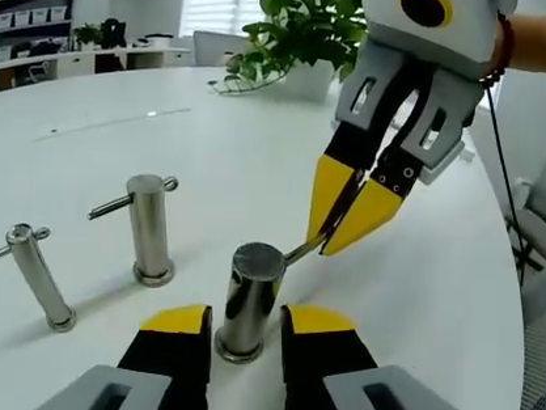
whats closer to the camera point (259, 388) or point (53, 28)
point (259, 388)
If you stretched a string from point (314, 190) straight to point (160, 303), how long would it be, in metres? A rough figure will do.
0.11m
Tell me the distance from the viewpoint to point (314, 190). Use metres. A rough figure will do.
0.15m
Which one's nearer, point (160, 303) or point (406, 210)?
point (160, 303)
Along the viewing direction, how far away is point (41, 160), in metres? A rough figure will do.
0.23m
